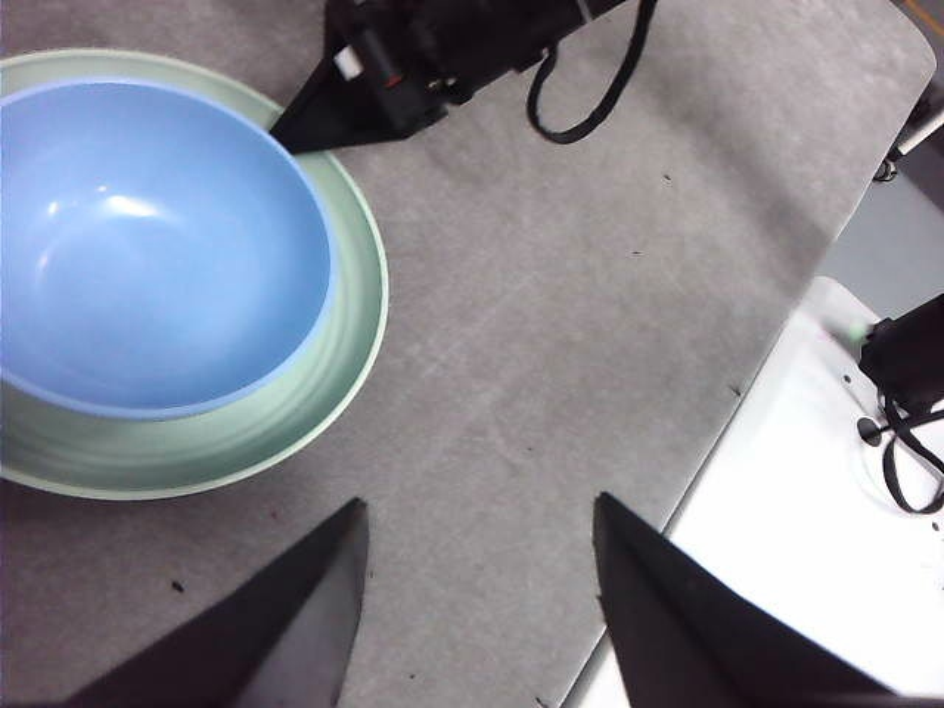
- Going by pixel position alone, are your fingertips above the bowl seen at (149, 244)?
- No.
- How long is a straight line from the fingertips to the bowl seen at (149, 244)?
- Estimated at 228 mm.
